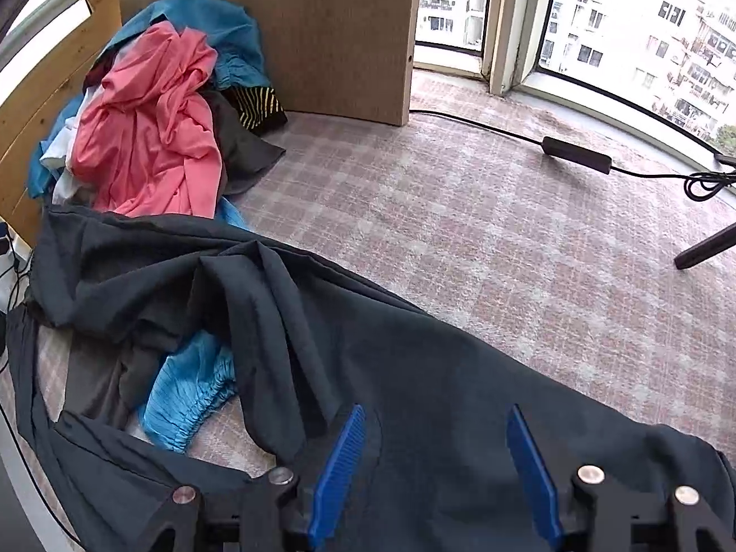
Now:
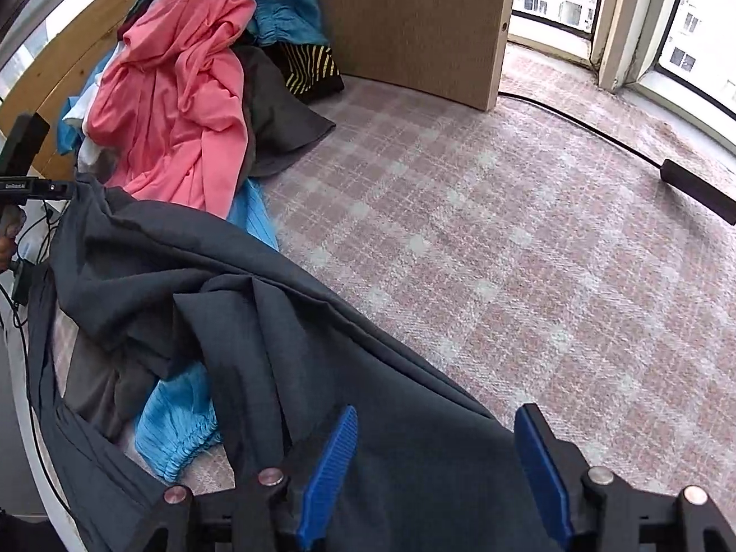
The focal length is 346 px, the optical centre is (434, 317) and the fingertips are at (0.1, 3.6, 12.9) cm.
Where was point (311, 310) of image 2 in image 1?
[299, 269]
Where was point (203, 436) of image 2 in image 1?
[210, 397]
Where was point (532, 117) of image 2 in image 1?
[437, 125]
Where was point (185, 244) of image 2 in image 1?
[195, 232]
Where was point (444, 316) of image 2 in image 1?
[390, 269]
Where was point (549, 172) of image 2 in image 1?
[454, 162]
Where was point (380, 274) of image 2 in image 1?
[338, 249]
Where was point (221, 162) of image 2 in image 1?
[202, 182]
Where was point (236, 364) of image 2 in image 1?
[254, 305]
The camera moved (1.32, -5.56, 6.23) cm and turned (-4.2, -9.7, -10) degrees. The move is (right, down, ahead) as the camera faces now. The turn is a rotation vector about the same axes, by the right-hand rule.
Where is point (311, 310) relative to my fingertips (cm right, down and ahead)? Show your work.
Same point in image 1: (299, 269)
Lens distortion: small
Without the rotation = (299, 269) rotated by (4.2, 9.7, 10) degrees = (373, 229)
Parallax in y = 229 - 310 = -81 px
Pixels from centre = 229 - 317 = -88 px
Depth = (focal length * move down - pixels from centre * move ahead) / parallax = (346 * (-5.56) - (-88) * 6.23) / (-81) = (-1923.76 - (-548.24)) / (-81) = -1375.52 / (-81) = 17.0 cm
Right of the camera ≈ -6.3 cm
Down from the camera ≈ -0.3 cm
Offset = (right, down, depth) - fingertips = (-6.3, -0.3, 17.0) - (0.1, 3.6, 12.9) = (-6.4, -3.9, 4.1) cm
Would the fingertips close on that exact spot? no
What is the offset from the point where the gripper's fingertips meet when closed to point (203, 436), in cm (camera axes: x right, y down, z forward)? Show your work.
Same point in image 1: (210, 397)
Lens distortion: too large to triangulate
Estimated depth ≈ 15.5 cm
Right of the camera ≈ -13.1 cm
Down from the camera ≈ 6.8 cm
Offset = (right, down, depth) - fingertips = (-13.1, 6.8, 15.5) - (0.1, 3.6, 12.9) = (-13.2, 3.2, 2.6) cm
Would the fingertips close on that exact spot? no
